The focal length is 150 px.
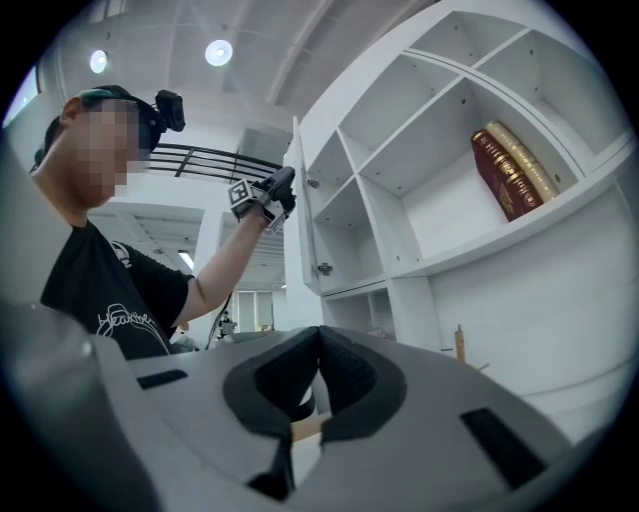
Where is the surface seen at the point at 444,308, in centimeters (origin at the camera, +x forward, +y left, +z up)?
(35.9, -38.0, -16.4)

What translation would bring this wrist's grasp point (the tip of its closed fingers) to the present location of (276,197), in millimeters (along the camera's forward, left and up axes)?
(259, 102, 198)

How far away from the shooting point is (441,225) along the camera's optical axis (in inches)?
15.56

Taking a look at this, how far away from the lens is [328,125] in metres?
1.072

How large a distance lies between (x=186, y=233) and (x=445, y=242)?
3.397 m

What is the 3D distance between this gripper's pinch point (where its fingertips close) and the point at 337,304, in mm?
442

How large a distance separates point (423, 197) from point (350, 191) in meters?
0.263

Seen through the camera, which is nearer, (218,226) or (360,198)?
(360,198)

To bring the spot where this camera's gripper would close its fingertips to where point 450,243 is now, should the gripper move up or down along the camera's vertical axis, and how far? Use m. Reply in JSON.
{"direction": "up", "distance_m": 0.085}

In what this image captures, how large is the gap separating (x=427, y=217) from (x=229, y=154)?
2985 millimetres

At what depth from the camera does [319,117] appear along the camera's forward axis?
1265 millimetres

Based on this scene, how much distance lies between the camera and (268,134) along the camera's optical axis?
2.862m

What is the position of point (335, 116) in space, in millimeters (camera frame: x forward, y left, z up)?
(983, -146, 1137)

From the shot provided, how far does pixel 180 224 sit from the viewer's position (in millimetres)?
2001

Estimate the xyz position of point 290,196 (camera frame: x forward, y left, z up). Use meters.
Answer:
(0.394, 0.078, 0.158)

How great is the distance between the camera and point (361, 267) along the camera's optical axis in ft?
2.197

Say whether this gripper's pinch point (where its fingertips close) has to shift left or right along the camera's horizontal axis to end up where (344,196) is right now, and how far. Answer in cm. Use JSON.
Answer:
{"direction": "right", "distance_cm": 10.1}

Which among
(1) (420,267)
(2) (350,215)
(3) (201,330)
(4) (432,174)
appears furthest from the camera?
(3) (201,330)

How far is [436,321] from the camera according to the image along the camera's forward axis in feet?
1.189

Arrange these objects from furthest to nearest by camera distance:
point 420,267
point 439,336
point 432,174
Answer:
point 432,174, point 439,336, point 420,267

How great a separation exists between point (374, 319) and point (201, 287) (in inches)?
24.14

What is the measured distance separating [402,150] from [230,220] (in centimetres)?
195.8

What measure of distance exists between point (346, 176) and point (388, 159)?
1.510 ft

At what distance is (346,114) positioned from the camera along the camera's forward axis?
0.469 m

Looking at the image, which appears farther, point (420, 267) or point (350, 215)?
point (350, 215)

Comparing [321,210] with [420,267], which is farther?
[321,210]

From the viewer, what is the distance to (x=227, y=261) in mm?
337
